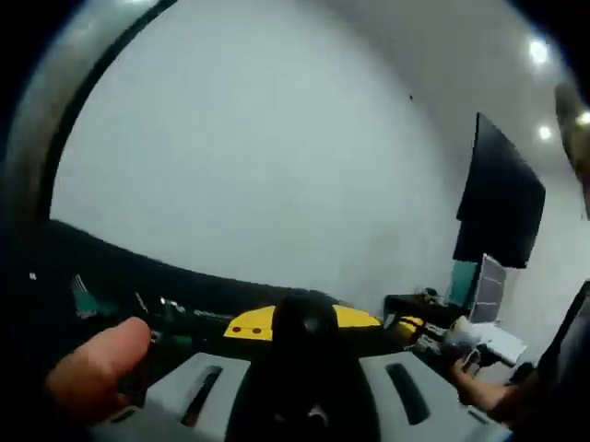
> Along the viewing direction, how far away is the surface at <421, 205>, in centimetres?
approximately 129.4 cm
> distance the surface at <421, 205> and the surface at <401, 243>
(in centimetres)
approximately 38.1 cm
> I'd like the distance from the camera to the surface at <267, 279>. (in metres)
approximately 0.725 m
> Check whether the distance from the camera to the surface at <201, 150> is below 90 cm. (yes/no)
yes
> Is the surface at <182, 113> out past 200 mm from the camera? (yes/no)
yes
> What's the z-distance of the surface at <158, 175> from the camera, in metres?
approximately 0.467 m
